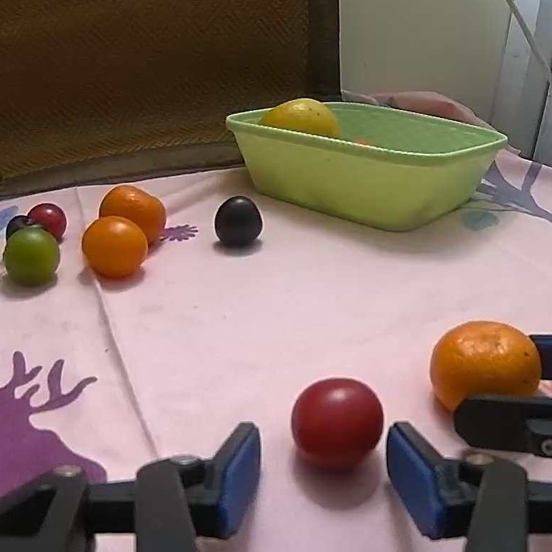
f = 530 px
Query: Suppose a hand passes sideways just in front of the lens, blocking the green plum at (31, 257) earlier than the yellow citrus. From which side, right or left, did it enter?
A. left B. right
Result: A
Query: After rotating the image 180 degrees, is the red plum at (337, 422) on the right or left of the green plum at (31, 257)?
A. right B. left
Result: B
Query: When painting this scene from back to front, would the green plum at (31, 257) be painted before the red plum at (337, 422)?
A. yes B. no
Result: A
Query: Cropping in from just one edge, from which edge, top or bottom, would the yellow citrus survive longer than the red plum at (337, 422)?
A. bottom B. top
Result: A
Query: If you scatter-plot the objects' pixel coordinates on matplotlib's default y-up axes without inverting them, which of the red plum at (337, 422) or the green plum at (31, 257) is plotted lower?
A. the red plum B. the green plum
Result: B
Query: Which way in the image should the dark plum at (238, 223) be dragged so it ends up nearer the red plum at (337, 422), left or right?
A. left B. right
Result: B
